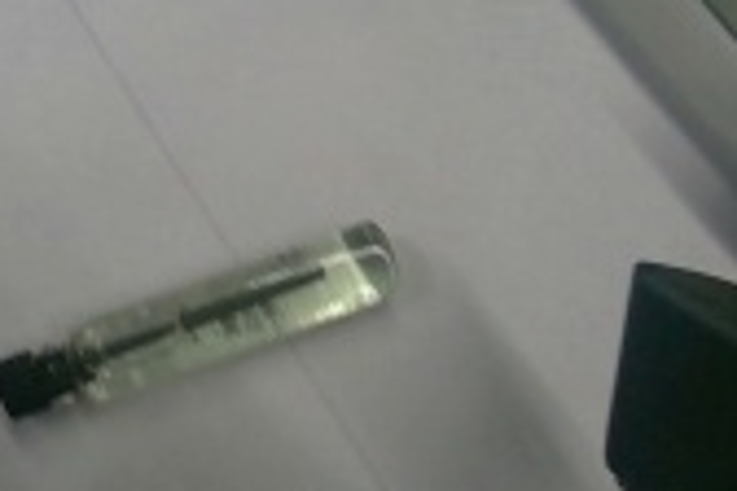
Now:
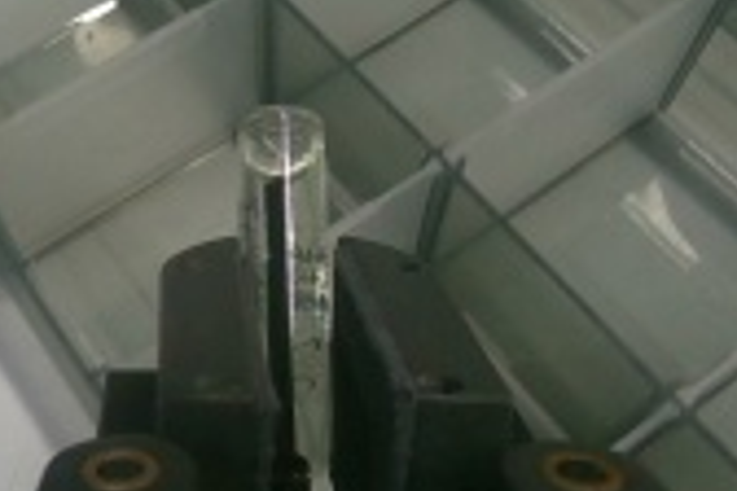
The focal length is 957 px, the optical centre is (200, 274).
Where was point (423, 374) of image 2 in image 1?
on the gripper
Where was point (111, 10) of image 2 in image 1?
out of view
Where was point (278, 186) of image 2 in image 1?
moved
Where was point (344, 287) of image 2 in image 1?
on the gripper
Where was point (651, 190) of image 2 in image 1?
out of view
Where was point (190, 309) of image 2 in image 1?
on the gripper
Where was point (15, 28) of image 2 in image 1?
out of view
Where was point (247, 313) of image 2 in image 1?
on the gripper
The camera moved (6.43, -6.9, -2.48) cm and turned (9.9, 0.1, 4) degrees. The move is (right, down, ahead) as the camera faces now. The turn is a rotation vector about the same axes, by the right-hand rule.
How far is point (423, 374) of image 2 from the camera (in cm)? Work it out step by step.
In image 1: it moves with the camera, so can't triangulate
Depth by eye ≈ 7.5 cm
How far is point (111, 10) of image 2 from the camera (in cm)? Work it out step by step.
In image 1: out of view, so can't triangulate
Depth by eye ≈ 21.8 cm
